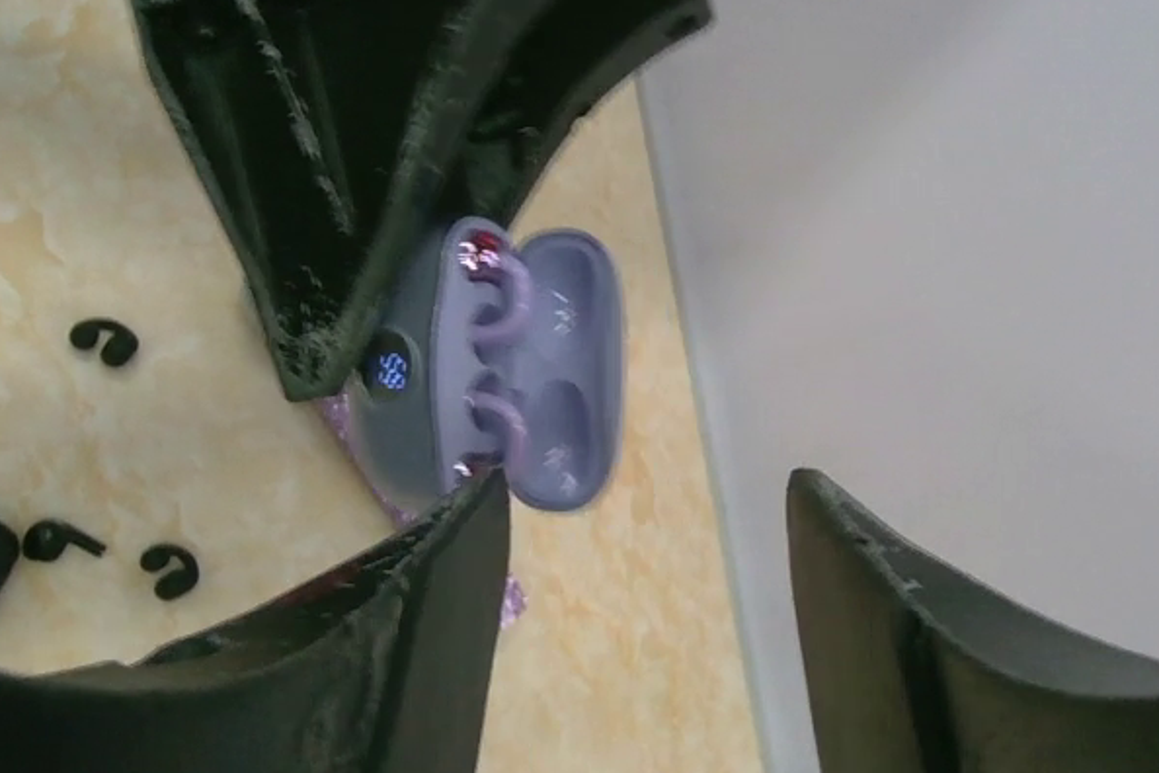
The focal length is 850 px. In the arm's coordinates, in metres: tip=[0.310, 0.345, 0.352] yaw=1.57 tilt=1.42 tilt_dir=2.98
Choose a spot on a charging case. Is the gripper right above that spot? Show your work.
Charging case: at (418, 428)
Going straight down, the gripper lands at: (72, 669)
Error right in the image ≈ -0.022 m (measured parallel to the ground, though from here the point appears right of the landing spot)
Error up in the image ≈ 0.017 m
Image right, in the arm's axes = (cos(yaw), sin(yaw)) = (cos(1.57), sin(1.57)) = (0.001, 1.000)
Image up, in the arm's axes = (-sin(yaw), cos(yaw)) = (-1.000, 0.001)
Move = error right × image right + error up × image up = -0.022 × (0.001, 1.000) + 0.017 × (-1.000, 0.001) = (-0.017, -0.022) m
New position = tip + move = (0.310, 0.345) + (-0.017, -0.022) = (0.293, 0.323) m
Length of the move = √((-0.017)² + (-0.022)²) = 0.028 m
Lined up (within 0.02 m)? 0.028 ≥ 0.02, so no
